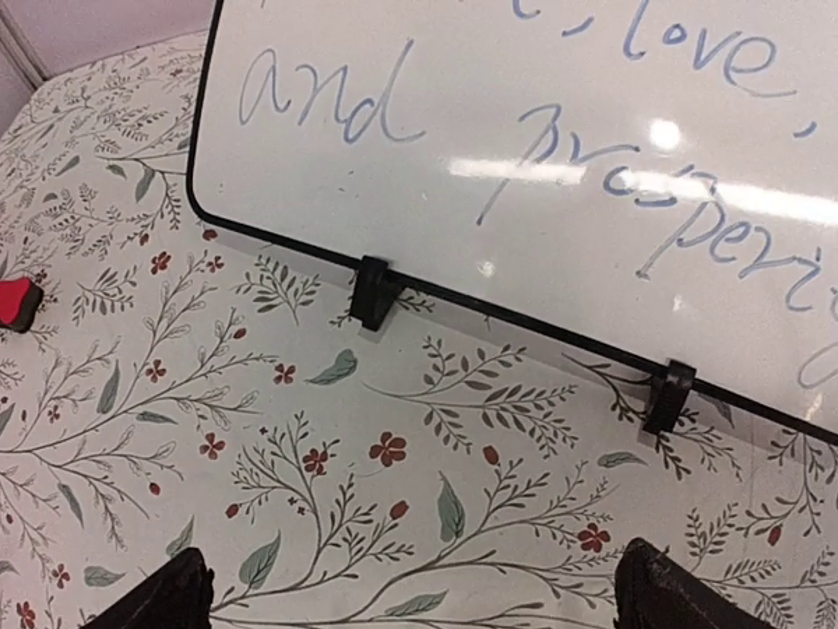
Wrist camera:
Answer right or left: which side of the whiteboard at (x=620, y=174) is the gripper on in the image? Left
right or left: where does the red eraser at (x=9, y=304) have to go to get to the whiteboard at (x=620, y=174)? Right
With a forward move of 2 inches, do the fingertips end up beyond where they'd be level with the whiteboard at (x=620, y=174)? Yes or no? No
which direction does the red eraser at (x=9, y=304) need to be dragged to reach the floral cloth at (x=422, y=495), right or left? Right
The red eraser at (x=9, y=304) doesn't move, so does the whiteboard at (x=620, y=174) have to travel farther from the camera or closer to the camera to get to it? Farther
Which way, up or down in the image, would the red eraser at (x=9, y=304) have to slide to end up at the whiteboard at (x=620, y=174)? Up
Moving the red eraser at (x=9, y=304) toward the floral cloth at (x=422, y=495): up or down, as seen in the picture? Down
